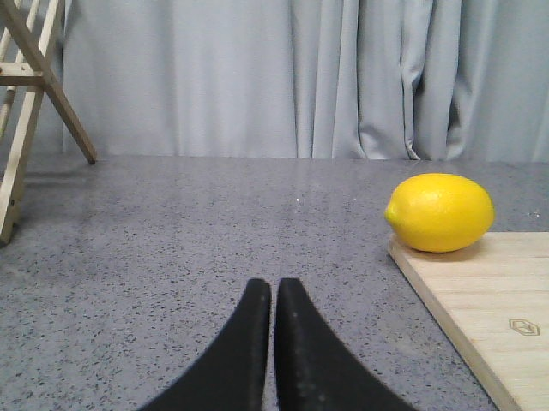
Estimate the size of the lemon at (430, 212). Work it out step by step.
True size ≈ 8.5 cm
Endpoints: (384, 212), (494, 212)
Apparent size = 494 − 384 = 110 px
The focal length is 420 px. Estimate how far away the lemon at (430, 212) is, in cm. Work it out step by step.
Distance from the camera = focal length × true size ÷ apparent size = 420 × 8.5 ÷ 110 = 32.5 cm
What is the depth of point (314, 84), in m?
0.672
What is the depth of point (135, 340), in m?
0.268
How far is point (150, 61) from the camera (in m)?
0.645
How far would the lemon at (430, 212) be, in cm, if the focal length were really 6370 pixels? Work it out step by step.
Distance from the camera = focal length × true size ÷ apparent size = 6370 × 8.5 ÷ 110 = 492.2 cm
